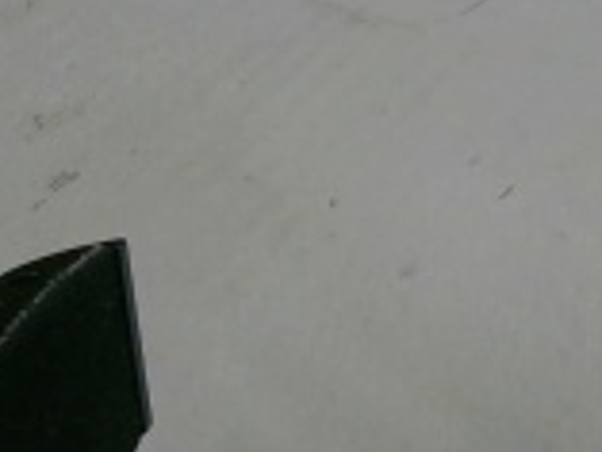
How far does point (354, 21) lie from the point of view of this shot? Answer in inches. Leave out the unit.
10.4
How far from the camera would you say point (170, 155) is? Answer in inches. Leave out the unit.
9.6
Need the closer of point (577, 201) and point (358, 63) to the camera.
point (577, 201)
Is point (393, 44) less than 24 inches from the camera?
Yes.
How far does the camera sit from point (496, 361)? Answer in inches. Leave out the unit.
6.6
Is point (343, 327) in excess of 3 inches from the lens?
Yes.
